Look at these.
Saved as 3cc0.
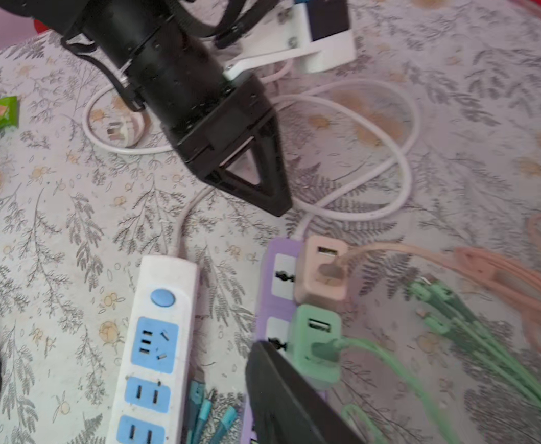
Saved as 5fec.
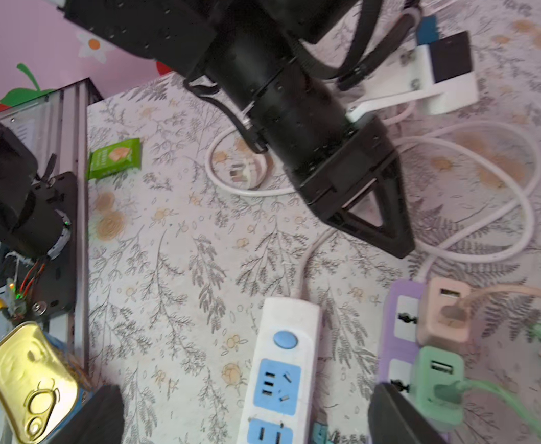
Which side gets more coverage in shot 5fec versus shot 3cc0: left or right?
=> left
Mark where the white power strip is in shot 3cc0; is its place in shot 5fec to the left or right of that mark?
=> right
